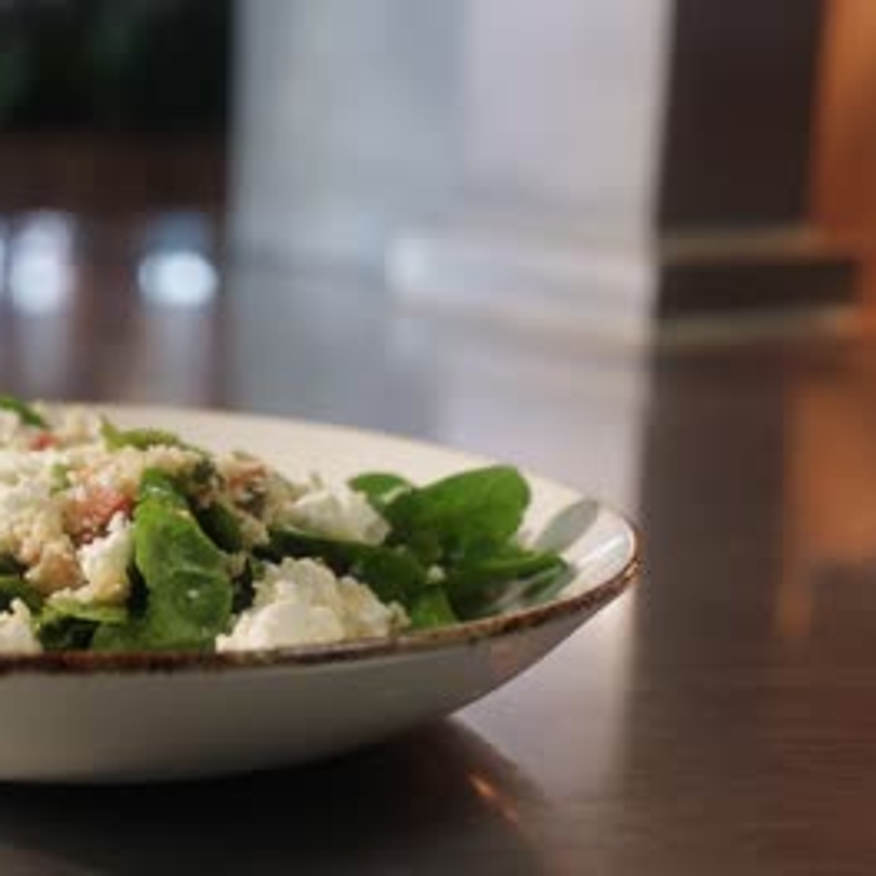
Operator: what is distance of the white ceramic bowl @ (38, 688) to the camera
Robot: 604 millimetres
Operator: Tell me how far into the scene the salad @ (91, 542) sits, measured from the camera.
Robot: 682 millimetres
